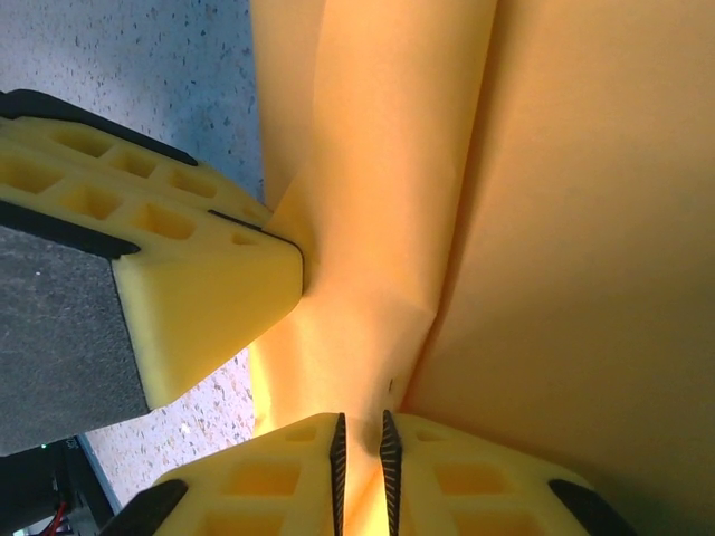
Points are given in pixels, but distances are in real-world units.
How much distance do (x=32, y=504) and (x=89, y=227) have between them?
1.130 feet

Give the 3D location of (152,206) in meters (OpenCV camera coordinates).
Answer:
(-0.039, -0.013, 0.083)

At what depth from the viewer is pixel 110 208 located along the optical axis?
0.264 feet

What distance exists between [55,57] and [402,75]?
26.5 centimetres

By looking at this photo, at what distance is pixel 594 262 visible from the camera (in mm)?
64

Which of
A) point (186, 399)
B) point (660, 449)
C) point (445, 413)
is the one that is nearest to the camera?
point (660, 449)

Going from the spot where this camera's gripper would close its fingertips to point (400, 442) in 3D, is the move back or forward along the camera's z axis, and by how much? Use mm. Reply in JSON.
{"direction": "back", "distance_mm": 19}

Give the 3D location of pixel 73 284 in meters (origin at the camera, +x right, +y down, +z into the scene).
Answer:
(-0.043, 0.002, 0.065)

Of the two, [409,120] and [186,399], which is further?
[186,399]

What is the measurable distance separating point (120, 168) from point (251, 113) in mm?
41

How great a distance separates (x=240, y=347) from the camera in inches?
3.59

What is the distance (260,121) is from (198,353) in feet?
0.22

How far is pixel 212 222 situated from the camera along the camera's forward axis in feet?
0.29

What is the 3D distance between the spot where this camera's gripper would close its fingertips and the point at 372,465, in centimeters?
1.1

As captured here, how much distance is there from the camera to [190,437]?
17.8 cm

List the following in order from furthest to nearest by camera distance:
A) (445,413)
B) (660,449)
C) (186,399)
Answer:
(186,399) → (445,413) → (660,449)

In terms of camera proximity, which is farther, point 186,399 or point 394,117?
point 186,399

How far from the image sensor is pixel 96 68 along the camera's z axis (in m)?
0.20

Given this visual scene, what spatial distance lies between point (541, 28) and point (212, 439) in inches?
6.37

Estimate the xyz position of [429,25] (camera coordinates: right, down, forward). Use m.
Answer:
(0.011, -0.039, 0.068)

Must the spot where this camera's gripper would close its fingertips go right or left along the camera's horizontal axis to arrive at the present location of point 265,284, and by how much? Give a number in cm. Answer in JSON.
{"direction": "left", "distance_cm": 2.1}

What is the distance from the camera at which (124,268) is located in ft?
0.21

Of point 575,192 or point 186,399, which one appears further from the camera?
point 186,399

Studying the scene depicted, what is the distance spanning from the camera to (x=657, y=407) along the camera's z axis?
0.200 feet

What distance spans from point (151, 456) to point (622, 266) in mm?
227

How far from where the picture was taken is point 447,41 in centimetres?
6.7

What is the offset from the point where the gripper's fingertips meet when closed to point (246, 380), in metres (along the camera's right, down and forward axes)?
(-0.038, 0.000, 0.047)
